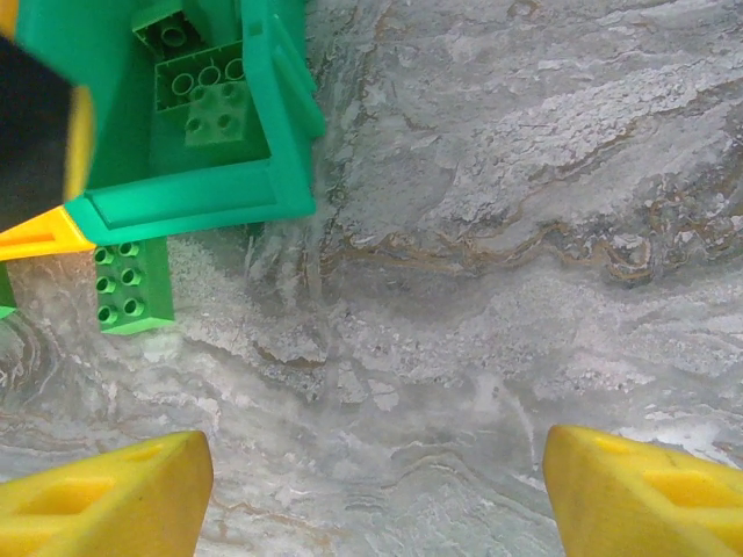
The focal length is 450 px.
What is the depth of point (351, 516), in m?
0.204
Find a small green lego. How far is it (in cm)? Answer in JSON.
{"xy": [6, 290], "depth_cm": 27.3}
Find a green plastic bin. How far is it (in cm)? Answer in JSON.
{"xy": [109, 57], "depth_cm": 23.6}
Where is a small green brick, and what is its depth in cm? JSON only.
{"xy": [132, 283], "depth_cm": 23.0}
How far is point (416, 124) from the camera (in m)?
0.234
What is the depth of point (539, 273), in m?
0.205
